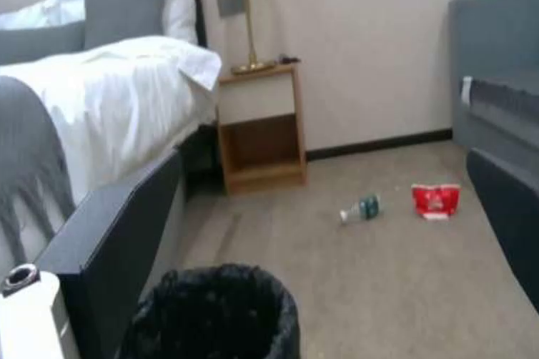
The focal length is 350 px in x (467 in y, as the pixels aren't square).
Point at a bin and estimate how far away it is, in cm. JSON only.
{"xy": [213, 329], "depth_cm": 58.2}
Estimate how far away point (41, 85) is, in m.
0.680
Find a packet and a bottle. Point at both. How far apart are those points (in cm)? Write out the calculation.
Packet: at (435, 201), depth ≈ 123.7 cm
Bottle: at (361, 209), depth ≈ 130.9 cm
Gap in the image plane ≈ 25.3 cm
Depth gap = 130.9 - 123.7 = 7.2 cm
Distance = sqrt(gap in the image plane^2 + depth gap^2) = sqrt(25.3^2 + 7.2^2) = 26.3 cm
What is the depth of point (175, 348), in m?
0.554
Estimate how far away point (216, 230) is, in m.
1.426
